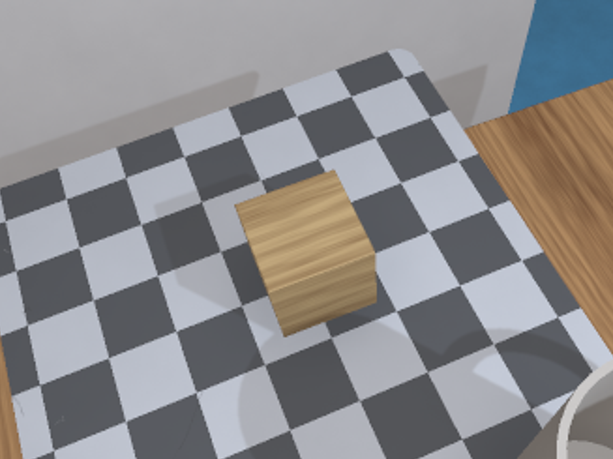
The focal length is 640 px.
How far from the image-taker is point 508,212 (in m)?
0.364

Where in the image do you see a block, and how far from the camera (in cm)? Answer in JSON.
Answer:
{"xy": [310, 251], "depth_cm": 30.1}

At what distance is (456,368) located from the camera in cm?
31.7

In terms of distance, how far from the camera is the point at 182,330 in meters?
0.346

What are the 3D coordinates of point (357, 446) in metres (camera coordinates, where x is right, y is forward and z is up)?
(0.025, 0.301, -0.106)

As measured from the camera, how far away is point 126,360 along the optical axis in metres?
0.340

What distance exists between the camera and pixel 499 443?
11.56 inches

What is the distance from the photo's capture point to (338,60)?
67.3cm

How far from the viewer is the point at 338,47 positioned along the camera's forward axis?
2.165ft

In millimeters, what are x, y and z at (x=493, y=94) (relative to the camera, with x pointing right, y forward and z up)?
(232, 798, 164)

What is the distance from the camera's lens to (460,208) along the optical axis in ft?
1.210
